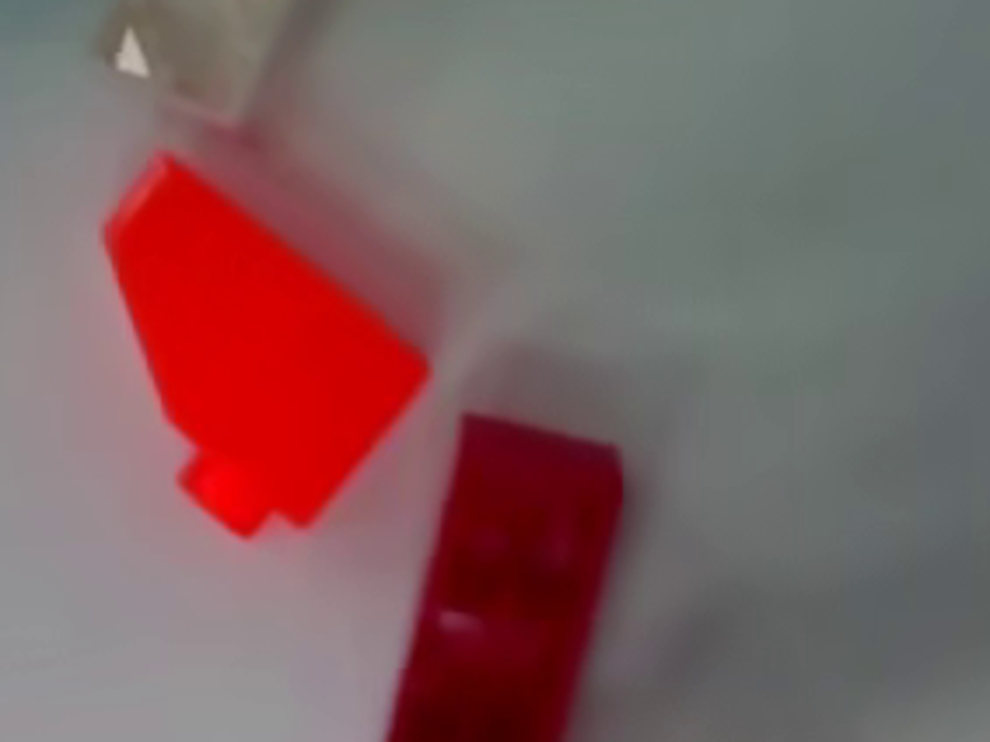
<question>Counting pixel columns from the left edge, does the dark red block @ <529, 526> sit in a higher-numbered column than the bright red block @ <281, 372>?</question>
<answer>Yes</answer>
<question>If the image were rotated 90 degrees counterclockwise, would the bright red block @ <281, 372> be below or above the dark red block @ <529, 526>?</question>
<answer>Below</answer>
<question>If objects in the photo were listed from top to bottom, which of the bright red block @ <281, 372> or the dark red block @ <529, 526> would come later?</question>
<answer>The dark red block</answer>
